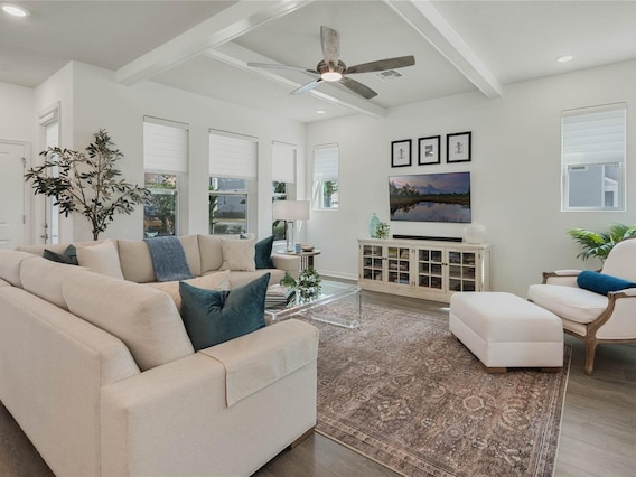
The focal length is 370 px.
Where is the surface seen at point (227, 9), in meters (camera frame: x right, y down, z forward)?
(-0.72, -1.84, 3.03)

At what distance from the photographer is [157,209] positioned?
515cm

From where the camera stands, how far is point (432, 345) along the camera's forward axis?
3.32m

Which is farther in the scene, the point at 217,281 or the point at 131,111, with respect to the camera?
the point at 131,111

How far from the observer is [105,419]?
125cm

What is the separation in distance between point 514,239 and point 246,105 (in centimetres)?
435

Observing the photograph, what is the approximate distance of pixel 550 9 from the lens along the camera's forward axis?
2996 mm

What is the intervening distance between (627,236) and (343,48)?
3290 millimetres

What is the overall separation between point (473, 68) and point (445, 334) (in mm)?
2738

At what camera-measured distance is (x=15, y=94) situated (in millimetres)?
5033

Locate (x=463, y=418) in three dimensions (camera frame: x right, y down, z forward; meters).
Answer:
(0.85, 1.05, 2.16)

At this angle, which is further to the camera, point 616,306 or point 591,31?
point 591,31

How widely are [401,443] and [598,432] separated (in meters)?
1.10

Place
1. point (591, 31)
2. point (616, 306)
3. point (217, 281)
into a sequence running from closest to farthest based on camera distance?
1. point (217, 281)
2. point (616, 306)
3. point (591, 31)

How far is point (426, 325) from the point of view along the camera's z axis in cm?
393

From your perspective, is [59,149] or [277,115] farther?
[277,115]

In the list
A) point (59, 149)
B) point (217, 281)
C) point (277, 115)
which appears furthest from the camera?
point (277, 115)

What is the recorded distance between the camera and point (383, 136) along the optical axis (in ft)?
19.9

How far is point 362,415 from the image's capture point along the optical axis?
2.19m

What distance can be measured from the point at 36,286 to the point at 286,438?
155 cm

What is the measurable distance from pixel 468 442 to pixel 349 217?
15.8 ft

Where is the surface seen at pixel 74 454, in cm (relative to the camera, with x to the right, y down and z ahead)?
(-92, 82, 145)

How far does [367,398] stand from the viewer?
2.41 metres
